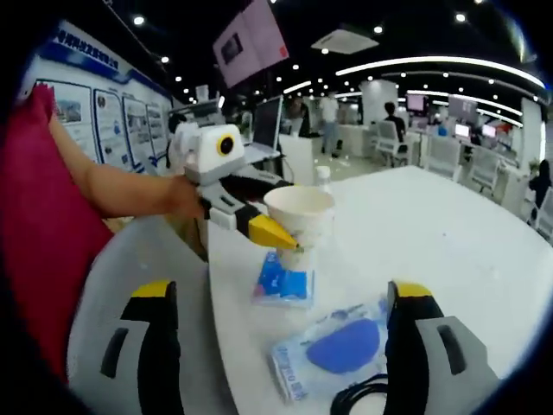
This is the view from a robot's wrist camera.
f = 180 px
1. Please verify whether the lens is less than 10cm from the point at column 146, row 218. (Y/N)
N
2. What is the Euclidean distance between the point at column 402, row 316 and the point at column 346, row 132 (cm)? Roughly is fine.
510cm
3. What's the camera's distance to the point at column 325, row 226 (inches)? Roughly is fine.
7in
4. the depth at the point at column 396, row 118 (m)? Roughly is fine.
2.26m
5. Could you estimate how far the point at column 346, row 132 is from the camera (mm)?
4446mm
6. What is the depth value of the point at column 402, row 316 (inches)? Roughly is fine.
2in
